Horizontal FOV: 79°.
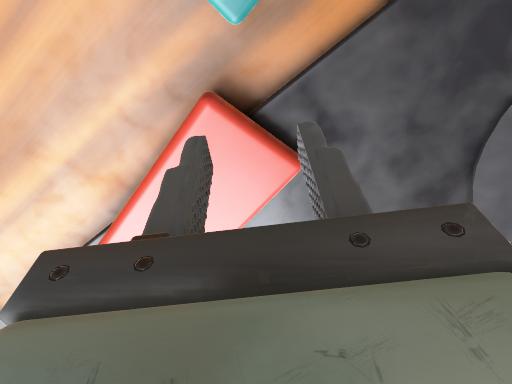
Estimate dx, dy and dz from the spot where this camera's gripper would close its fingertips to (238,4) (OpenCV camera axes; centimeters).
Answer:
(-0.8, -7.6, 0.5)

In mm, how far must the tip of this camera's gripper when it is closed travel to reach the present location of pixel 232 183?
104

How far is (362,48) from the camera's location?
0.22 meters

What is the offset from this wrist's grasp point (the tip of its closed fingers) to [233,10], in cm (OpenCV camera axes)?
(-1.1, -7.4, 0.7)

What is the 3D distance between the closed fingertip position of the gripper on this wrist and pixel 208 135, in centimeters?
8.4

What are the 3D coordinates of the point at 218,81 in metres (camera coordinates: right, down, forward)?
(-0.029, -0.086, 0.243)

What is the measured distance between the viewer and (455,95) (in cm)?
24.5

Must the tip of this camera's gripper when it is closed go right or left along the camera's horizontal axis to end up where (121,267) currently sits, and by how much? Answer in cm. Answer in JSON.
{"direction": "left", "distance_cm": 3.0}

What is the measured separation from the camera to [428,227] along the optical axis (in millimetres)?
71

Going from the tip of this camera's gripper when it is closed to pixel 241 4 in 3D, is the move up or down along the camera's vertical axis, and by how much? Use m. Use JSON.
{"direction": "up", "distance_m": 0.076}

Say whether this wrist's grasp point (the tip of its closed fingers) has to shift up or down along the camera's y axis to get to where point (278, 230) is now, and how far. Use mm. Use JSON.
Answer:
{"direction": "down", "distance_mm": 33}

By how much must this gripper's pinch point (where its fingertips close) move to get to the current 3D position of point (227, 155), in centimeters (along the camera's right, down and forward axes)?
(-2.1, -0.5, 8.5)

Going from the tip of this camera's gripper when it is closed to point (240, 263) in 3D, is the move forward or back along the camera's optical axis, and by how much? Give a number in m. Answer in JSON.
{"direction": "back", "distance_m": 0.092}

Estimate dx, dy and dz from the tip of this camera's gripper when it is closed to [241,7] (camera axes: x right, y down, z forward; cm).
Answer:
(-0.6, -7.5, 0.6)

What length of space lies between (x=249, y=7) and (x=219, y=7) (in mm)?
16

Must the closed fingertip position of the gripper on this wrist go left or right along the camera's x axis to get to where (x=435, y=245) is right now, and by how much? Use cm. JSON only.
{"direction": "right", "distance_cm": 4.0}

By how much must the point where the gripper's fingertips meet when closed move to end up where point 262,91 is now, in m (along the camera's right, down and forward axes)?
(0.006, -0.056, 0.087)

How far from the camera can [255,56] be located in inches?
9.17
